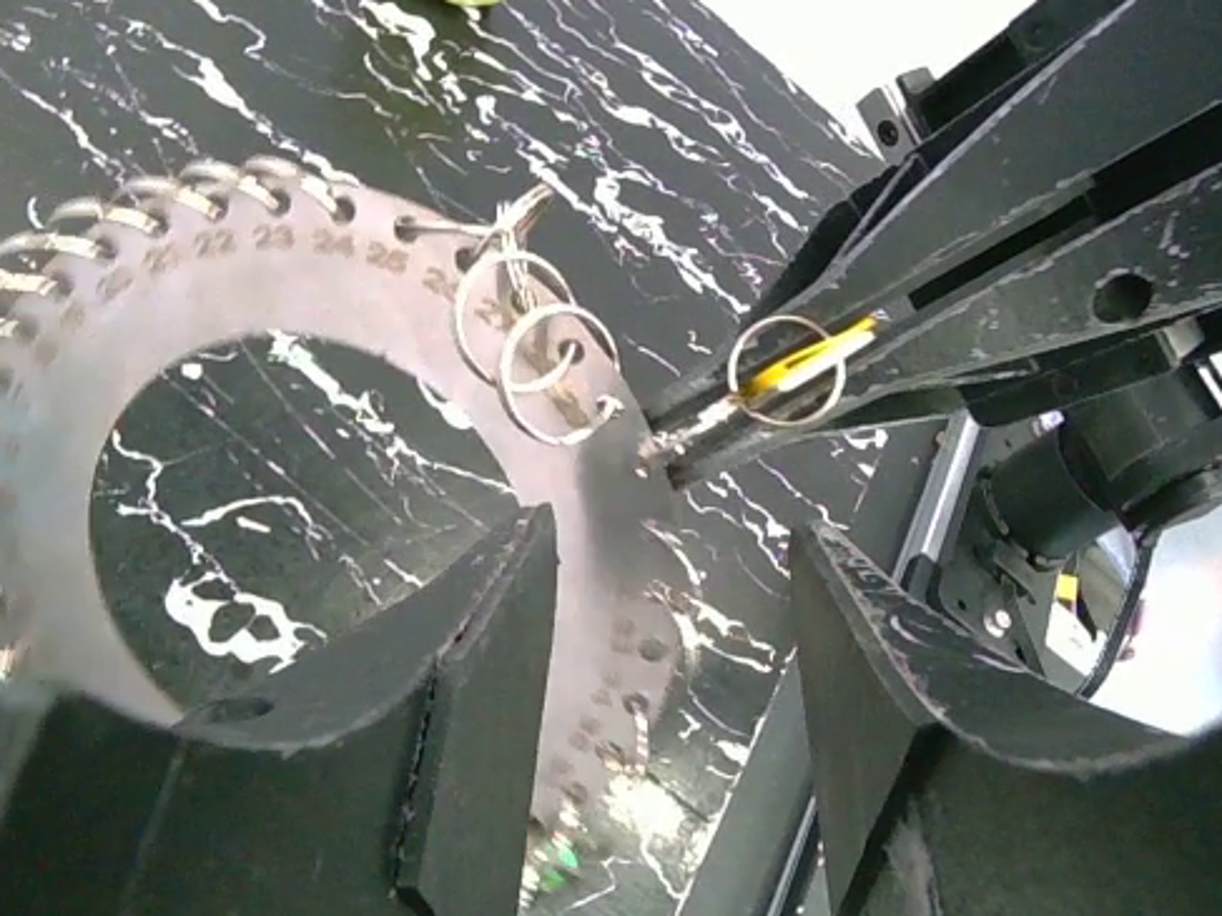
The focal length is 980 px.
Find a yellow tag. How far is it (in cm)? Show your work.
Location: (791, 372)
Opposite edges: (744, 395), (874, 330)
Size in pixels = √((874 - 744)² + (395 - 330)²) = 145 px
True size ≈ 2.4 cm
Depth = focal length × true size / size in pixels = 980 × 2.4 / 145 = 16.2 cm
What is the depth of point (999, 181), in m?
0.154
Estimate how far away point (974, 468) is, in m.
0.567
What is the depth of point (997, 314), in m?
0.156
